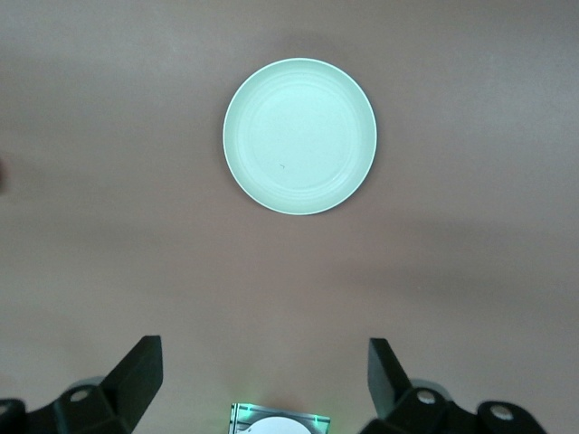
Camera distance of the green plate located at (300,136)? In metres, please. Roughly is fine. Return JSON.
Answer:
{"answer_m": 0.53}
Let me know the depth of pixel (209,169). In metres, please. Roughly is fine. Return JSON.
Answer:
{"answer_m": 0.56}
camera to pixel (317,203) distance pls
In metres, please. Roughly is fine. Return JSON.
Answer:
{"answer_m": 0.55}
What's the distance to pixel (455,123) from the camera position? In metres, please. Roughly is fine. Return JSON.
Answer:
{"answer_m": 0.52}
